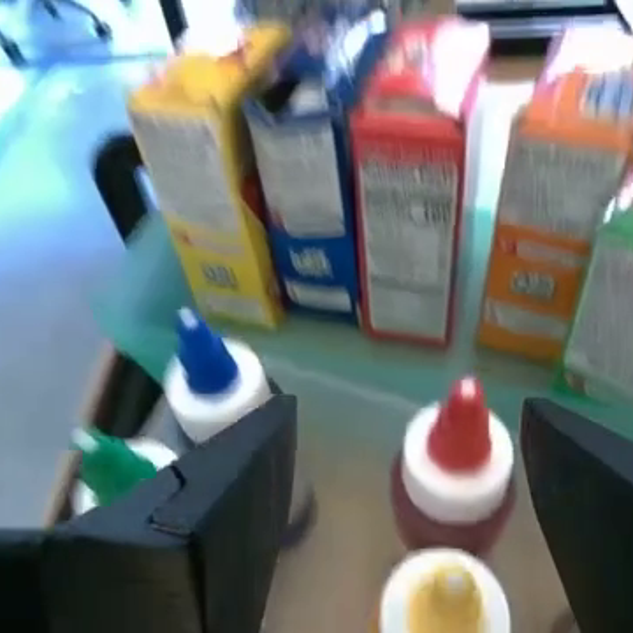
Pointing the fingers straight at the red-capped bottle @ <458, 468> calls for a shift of 14 millimeters to the right and 23 millimeters down.
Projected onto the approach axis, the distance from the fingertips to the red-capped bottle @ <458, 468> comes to 19 millimeters.
